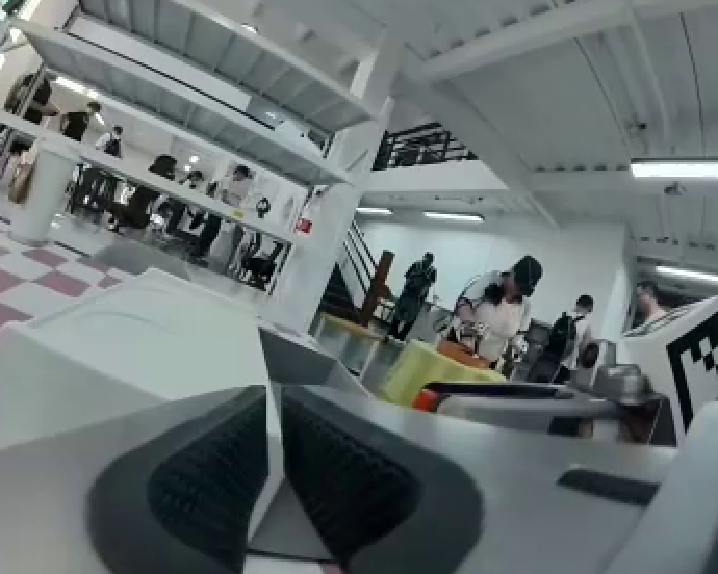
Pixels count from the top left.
**Is it the spot at column 298, row 354 or the lid near column 125, row 352 that's closer to the camera? Tell me briefly.**
Looks like the lid near column 125, row 352.

**Is it the spot at column 438, row 19 or the spot at column 513, row 406 that's closer to the camera? Tell me briefly.**
Looks like the spot at column 513, row 406.

**Is it the spot at column 523, row 15 or the spot at column 215, row 59 that's closer to the camera? Tell me briefly.**
Looks like the spot at column 215, row 59.

**Is it the spot at column 338, row 246 or the spot at column 11, row 335 that's closer to the camera? Tell me briefly.**
Looks like the spot at column 11, row 335.

**Estimate, in the real 3D scene, the distance from the spot at column 438, row 19 to the lid near column 125, row 352. Tell me briefly.**
Roughly 2697 millimetres in a straight line.

